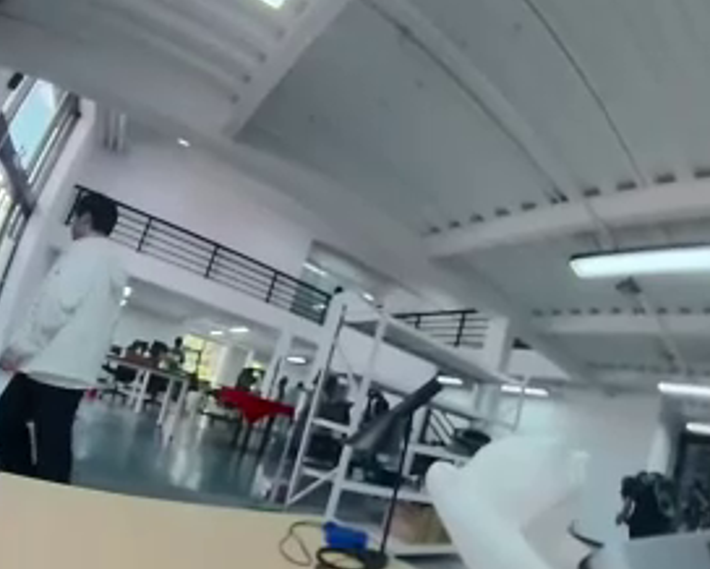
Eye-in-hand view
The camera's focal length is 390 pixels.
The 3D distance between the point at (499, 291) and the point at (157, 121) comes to 344 centimetres.
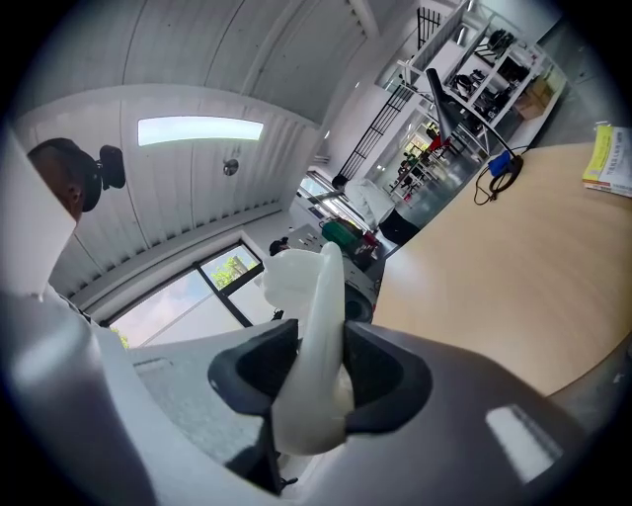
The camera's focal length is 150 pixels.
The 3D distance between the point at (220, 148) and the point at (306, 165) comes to 163 centimetres.
